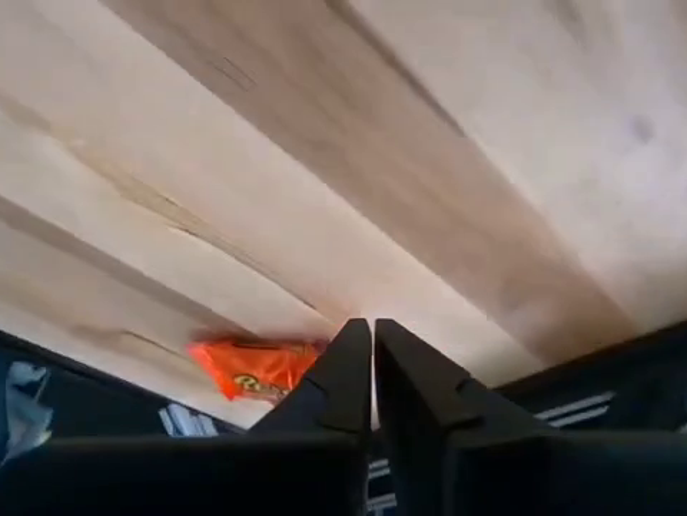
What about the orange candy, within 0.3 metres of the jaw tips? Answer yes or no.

Yes

